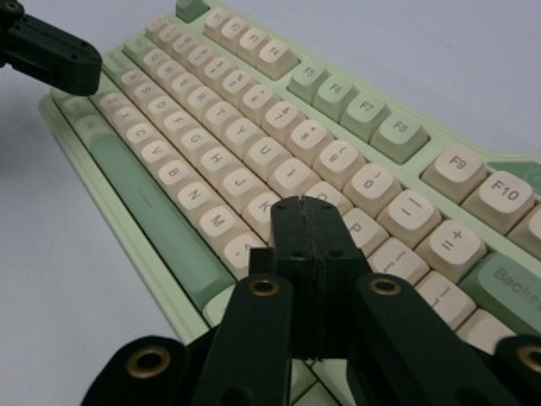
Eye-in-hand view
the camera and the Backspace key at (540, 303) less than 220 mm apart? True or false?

True.

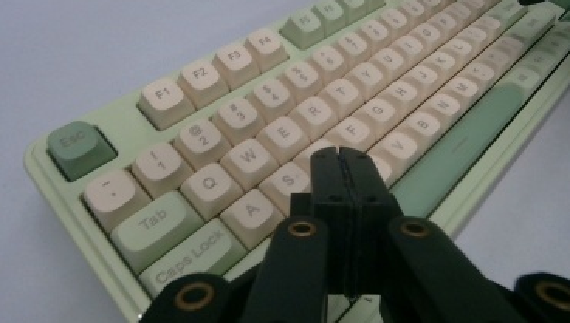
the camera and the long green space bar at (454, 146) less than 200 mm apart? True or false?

True.

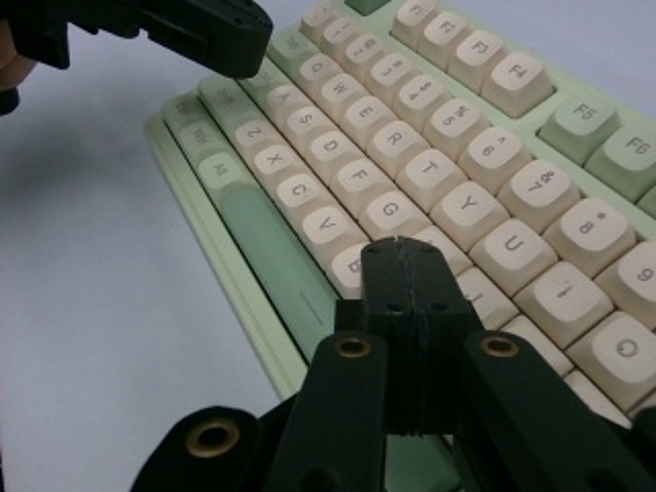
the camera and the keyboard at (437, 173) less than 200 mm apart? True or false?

True.

